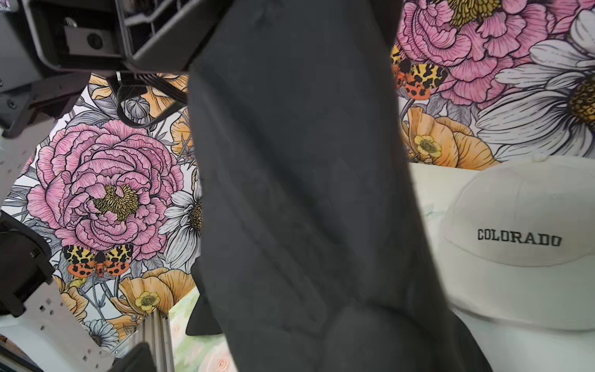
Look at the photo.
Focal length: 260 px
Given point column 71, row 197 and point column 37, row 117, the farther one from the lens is point column 71, row 197.
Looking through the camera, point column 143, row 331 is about 65 centimetres away.
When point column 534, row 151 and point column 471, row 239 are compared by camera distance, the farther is point column 534, row 151.
